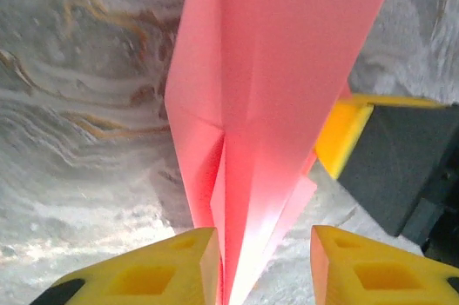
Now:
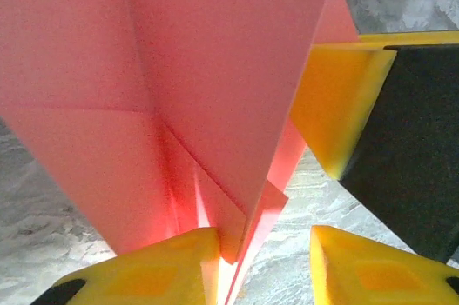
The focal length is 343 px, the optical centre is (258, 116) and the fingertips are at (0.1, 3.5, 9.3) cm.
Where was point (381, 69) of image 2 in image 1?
[365, 115]
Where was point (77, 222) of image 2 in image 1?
[163, 212]
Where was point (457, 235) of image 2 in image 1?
[404, 217]
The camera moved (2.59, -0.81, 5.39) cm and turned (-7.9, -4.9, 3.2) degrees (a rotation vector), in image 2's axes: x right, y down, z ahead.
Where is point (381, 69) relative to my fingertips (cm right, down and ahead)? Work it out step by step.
Same point in image 1: (365, 115)
Lens distortion: small
Corrected for the turn = (365, 115) rotated by (7.9, 4.9, -3.2) degrees = (398, 59)
Disparity in x = 398 − 381 = 17 px
Pixels from centre = 398 − 258 = 140 px
Depth = (focal length × move right − pixels from centre × move ahead) / disparity = (343 × 2.59 − 140 × 5.39) / 17 = (888.37 − 754.6) / 17 = 133.77 / 17 = 7.9 cm
Right of the camera = (x − centre x) × depth / focal length = (381 − 258) × 7.9 / 343 = 2.8 cm
Down from the camera = (y − centre y) × depth / focal length = (69 − 116) × 7.9 / 343 = -1.1 cm
Offset = (right, down, depth) − fingertips = (2.8, -1.1, 7.9) − (0.1, 3.5, 9.3) = (2.7, -4.6, -1.4) cm
Between the fingers? no
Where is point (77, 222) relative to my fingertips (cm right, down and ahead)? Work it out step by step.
Same point in image 1: (163, 212)
Lens distortion: small
Corrected for the turn = (163, 212) rotated by (7.9, 4.9, -3.2) degrees = (200, 165)
Disparity in x = 200 − 77 = 123 px
Pixels from centre = 200 − 258 = -58 px
Depth = (focal length × move right − pixels from centre × move ahead) / disparity = (343 × 2.59 − (-58) × 5.39) / 123 = (888.37 − (-312.62)) / 123 = 1200.99 / 123 = 9.8 cm
Right of the camera = (x − centre x) × depth / focal length = (77 − 258) × 9.8 / 343 = -5.2 cm
Down from the camera = (y − centre y) × depth / focal length = (222 − 116) × 9.8 / 343 = 3.0 cm
Offset = (right, down, depth) − fingertips = (-5.2, 3.0, 9.8) − (0.1, 3.5, 9.3) = (-5.3, -0.5, 0.5) cm
Between the fingers? no
